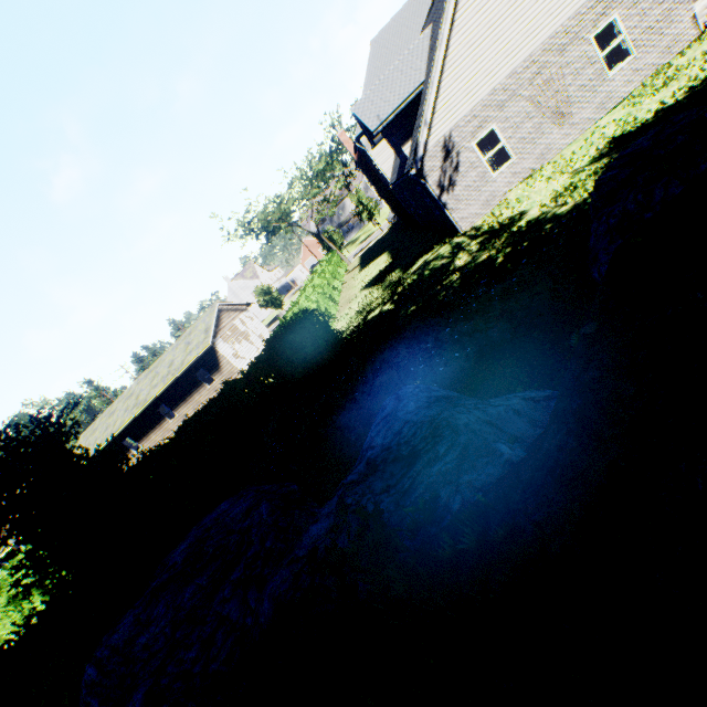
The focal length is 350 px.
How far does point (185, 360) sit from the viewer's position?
1089 inches

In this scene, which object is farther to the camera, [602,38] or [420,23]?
[420,23]

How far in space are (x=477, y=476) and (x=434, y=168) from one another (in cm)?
1506

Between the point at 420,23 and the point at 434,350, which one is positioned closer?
the point at 434,350

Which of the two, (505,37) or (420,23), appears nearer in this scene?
(505,37)

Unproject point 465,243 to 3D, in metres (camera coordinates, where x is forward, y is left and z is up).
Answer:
(13.41, -4.25, 4.17)

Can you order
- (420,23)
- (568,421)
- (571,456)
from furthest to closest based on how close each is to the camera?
1. (420,23)
2. (568,421)
3. (571,456)

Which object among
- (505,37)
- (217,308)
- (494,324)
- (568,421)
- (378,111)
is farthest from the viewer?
(217,308)

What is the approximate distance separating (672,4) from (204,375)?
41555 mm

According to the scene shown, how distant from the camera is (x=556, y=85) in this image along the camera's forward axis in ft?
43.1

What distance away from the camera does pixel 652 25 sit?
12477 millimetres

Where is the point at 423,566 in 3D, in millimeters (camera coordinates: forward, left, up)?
(1436, -285, -864)

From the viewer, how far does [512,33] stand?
12594mm

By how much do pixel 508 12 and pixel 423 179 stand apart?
19.1 ft

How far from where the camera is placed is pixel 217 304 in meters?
31.0

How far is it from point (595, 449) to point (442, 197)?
15332 millimetres

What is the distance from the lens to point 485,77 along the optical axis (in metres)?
13.1

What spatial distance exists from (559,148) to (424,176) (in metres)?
5.31

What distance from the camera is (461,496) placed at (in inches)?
69.9

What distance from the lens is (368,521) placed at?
2016 millimetres

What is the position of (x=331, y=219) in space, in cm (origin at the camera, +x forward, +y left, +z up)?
(7625, 465, 2895)

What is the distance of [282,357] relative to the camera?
13602mm

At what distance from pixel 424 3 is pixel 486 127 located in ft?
54.6
